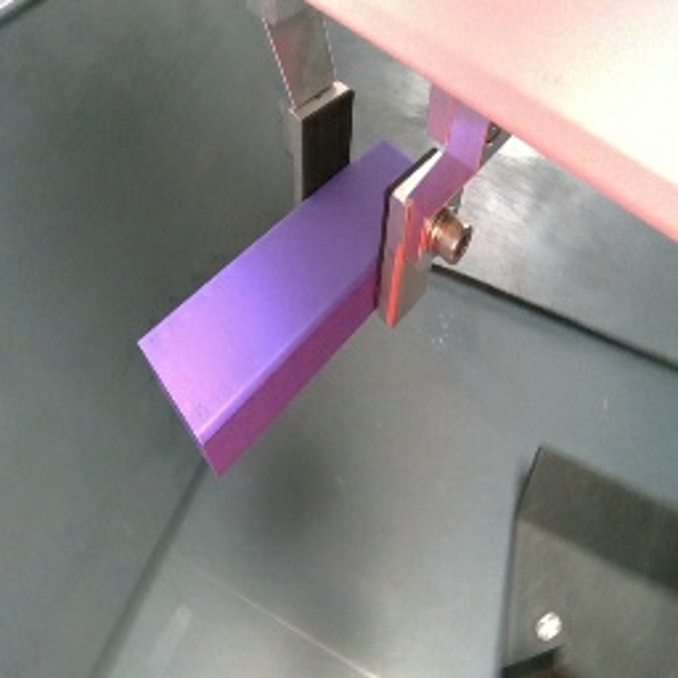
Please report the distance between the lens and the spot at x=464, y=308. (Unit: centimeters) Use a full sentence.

Seen from the camera, the spot at x=464, y=308 lies at a depth of 36.4 cm.

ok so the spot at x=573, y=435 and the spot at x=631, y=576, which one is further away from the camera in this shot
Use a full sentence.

Depth comparison of the spot at x=573, y=435 and the spot at x=631, y=576: the farther is the spot at x=573, y=435.

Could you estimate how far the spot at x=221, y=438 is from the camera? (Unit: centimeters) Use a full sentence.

The spot at x=221, y=438 appears at a camera distance of 12.3 cm.

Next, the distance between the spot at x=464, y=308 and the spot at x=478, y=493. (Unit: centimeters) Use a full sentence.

The direct distance between the spot at x=464, y=308 and the spot at x=478, y=493 works out to 12.7 cm.

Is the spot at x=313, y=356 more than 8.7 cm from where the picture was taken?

Yep

